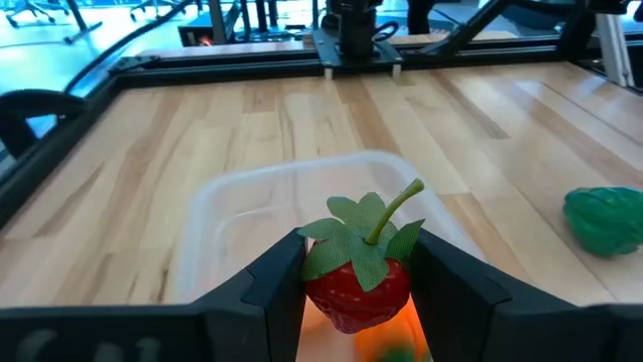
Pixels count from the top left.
Does point (522, 160) or point (217, 245) sit farther from the camera?
Point (522, 160).
Which one's further back, point (550, 233) or point (169, 177)?
Point (169, 177).
How far back from the lens is point (566, 131)?
37.9 centimetres.
From where the camera stands, is point (230, 154) or point (205, 93) closer?
Point (230, 154).
